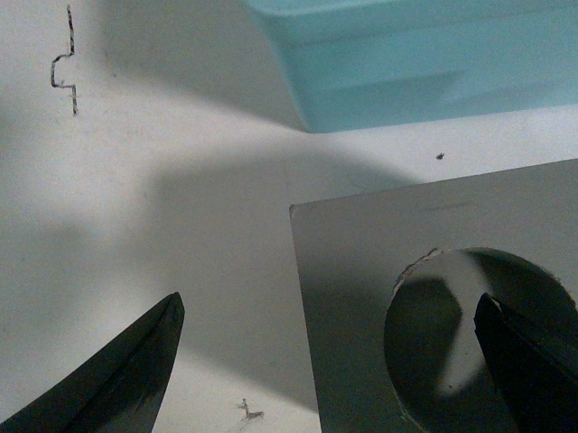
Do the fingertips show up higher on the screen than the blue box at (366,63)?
No
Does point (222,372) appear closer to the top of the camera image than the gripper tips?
No
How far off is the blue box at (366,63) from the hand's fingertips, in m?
Approximately 0.074 m
